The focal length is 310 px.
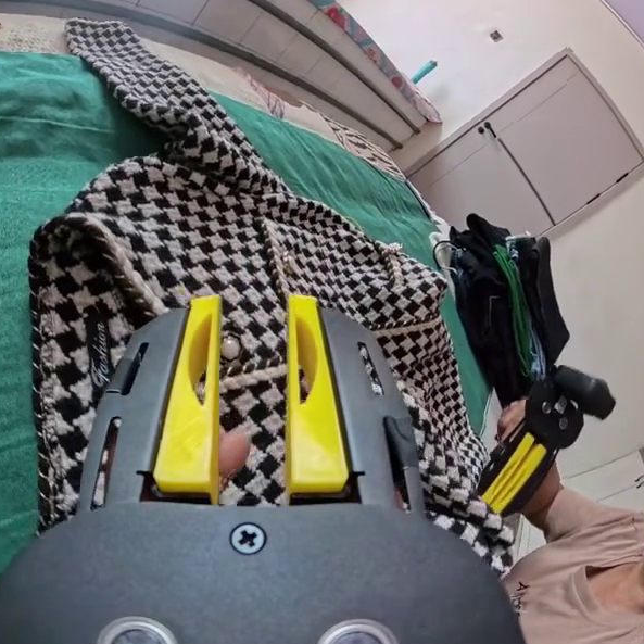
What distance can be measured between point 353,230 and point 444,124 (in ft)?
7.70

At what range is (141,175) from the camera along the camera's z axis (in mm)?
213

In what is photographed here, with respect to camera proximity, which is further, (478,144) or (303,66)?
(478,144)

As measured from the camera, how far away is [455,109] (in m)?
1.99

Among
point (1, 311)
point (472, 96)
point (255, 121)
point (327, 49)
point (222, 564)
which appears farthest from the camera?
point (472, 96)

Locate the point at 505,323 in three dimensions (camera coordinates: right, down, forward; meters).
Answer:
(0.499, 0.008, 0.765)

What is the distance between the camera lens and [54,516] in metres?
0.10

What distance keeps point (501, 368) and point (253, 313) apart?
2.568 feet

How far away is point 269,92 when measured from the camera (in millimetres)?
610

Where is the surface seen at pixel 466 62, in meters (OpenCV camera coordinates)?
(1.273, -1.985, 1.788)

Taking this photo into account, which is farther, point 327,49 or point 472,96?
point 472,96

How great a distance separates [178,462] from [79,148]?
0.31 meters

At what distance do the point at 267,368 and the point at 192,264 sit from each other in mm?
105

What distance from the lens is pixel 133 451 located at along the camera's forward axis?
6.0 cm

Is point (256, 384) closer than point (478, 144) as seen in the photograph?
Yes

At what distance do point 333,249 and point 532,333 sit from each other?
662 mm

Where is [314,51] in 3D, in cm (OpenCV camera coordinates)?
(3.0, -118.6, 104.0)

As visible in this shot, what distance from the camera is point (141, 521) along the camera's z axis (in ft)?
0.14

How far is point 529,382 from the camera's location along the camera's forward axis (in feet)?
2.52

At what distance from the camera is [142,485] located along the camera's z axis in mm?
55

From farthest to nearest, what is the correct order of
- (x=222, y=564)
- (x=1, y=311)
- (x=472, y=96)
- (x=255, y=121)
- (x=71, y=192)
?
(x=472, y=96)
(x=255, y=121)
(x=71, y=192)
(x=1, y=311)
(x=222, y=564)

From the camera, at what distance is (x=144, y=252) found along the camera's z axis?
19.1 cm

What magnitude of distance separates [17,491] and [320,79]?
173.3 centimetres
